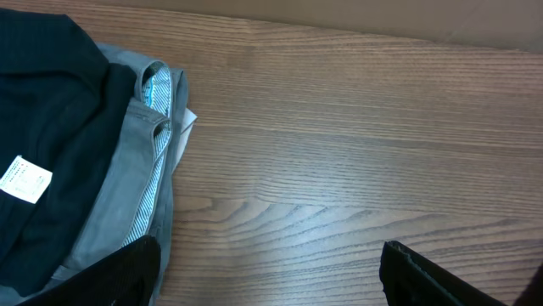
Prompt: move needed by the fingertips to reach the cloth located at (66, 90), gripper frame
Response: left by 150mm / up by 26mm / forward by 128mm

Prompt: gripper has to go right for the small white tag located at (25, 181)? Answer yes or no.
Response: no

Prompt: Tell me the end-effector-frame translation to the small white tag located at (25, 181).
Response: left by 187mm / down by 38mm / forward by 106mm

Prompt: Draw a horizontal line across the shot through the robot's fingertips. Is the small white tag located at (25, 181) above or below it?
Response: above

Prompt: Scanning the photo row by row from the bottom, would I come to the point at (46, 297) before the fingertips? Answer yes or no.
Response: yes

